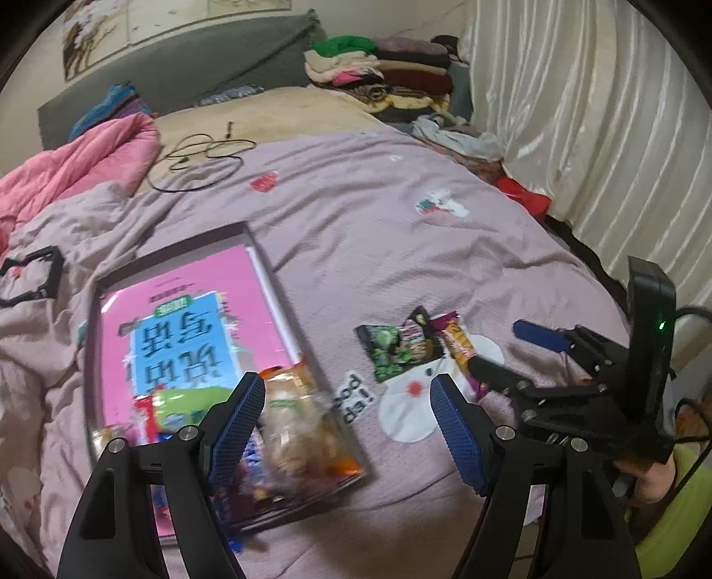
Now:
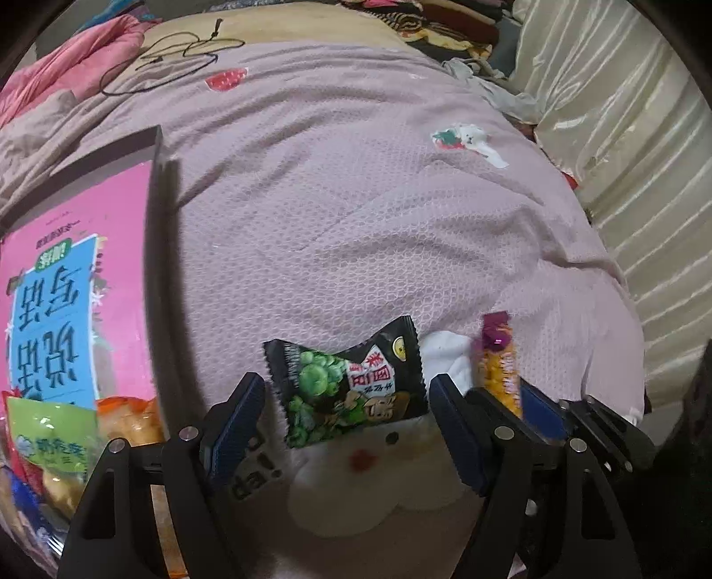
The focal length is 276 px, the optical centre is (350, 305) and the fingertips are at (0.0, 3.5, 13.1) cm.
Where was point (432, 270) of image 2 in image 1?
[429, 284]
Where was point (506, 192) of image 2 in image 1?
[468, 231]
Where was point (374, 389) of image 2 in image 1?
[413, 338]
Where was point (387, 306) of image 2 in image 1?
[410, 304]
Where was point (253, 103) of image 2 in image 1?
[298, 203]
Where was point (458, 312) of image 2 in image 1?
[448, 302]
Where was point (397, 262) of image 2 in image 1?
[410, 284]
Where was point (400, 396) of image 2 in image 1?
[428, 342]
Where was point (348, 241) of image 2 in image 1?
[383, 278]
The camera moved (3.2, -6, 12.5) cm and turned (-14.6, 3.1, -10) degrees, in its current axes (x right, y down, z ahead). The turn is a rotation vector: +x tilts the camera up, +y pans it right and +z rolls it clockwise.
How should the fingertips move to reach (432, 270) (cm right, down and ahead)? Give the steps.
Same point in image 1: (429, 284)
Lens distortion: small
Corrected for the turn = (429, 284) rotated by (14.6, -3.1, 10) degrees = (425, 225)
Disparity in y = 225 - 270 = -45 px
Pixels from centre = 225 - 305 = -80 px
Depth = (focal length · move down - pixels from centre · move ahead) / disparity = (276 · (-6) - (-80) · 12.5) / (-45) = (-1656 - (-1000)) / (-45) = -656 / (-45) = 14.6 cm
Right of the camera = (x - centre x) · depth / focal length = (432 - 350) · 14.6 / 276 = 4.3 cm
Down from the camera = (y - centre y) · depth / focal length = (270 - 305) · 14.6 / 276 = -1.9 cm
Offset = (right, down, depth) - fingertips = (4.3, -1.9, 14.6) - (0.0, 3.5, 13.1) = (4.3, -5.4, 1.5) cm
Between the fingers? no
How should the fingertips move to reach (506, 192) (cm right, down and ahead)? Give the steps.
Same point in image 1: (468, 231)
Lens distortion: too large to triangulate
Depth by eye ≈ 19.7 cm
Right of the camera ≈ 13.6 cm
Down from the camera ≈ -9.8 cm
Offset = (right, down, depth) - fingertips = (13.6, -9.8, 19.7) - (0.0, 3.5, 13.1) = (13.6, -13.3, 6.6) cm
Between the fingers? no
